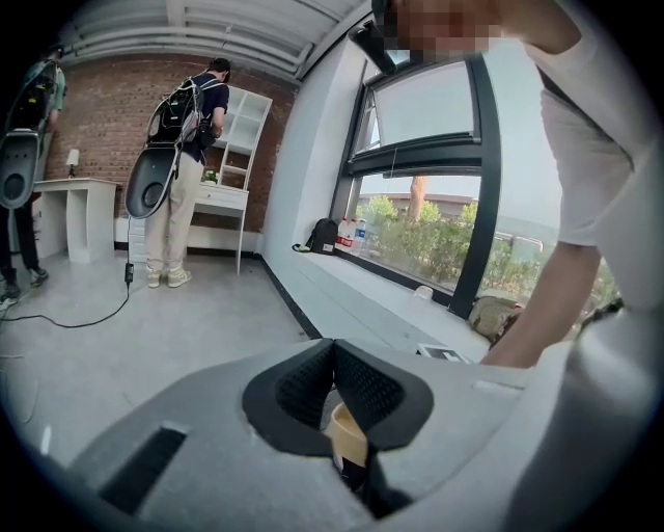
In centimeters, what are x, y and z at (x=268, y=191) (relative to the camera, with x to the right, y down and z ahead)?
(-80.1, -90.2, 179.8)

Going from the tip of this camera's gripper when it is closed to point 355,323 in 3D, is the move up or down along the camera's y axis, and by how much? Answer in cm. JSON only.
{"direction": "down", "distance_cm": 16.0}

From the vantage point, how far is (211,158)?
1.294 meters

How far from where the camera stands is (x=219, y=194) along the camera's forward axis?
103.3cm

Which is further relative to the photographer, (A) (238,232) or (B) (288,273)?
(A) (238,232)

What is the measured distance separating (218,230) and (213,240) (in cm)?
13.8

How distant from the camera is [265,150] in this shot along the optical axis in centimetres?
159.9

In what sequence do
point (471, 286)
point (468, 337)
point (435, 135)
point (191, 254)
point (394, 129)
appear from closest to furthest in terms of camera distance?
point (468, 337)
point (471, 286)
point (435, 135)
point (394, 129)
point (191, 254)

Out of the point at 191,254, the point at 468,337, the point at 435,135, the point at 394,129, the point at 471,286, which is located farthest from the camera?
the point at 191,254

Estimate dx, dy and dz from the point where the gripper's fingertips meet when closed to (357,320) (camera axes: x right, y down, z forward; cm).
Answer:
(8.1, 14.6, 40.8)

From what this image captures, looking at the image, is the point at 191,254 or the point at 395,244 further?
the point at 191,254

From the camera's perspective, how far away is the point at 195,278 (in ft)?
3.362

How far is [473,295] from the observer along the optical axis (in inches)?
16.79

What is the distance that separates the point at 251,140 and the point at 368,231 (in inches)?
61.99

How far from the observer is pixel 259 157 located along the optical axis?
5.252 feet

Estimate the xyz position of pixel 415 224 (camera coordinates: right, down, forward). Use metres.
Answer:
(0.437, -0.198, 0.745)

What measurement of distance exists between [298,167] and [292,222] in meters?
0.434

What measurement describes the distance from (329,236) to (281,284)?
1.670 feet

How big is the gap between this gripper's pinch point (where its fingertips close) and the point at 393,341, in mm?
375

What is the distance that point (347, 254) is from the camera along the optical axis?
3.359ft

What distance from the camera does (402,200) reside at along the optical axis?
2.649 feet

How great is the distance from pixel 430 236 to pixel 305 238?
0.760 m

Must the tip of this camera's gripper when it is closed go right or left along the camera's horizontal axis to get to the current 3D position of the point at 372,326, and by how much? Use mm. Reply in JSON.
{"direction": "right", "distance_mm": 122}

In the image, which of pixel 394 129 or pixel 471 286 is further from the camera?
pixel 394 129

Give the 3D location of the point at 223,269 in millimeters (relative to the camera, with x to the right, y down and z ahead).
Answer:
(-1049, 65, 1342)

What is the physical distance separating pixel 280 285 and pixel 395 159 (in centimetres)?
113.2

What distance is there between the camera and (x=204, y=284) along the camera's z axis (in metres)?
0.998
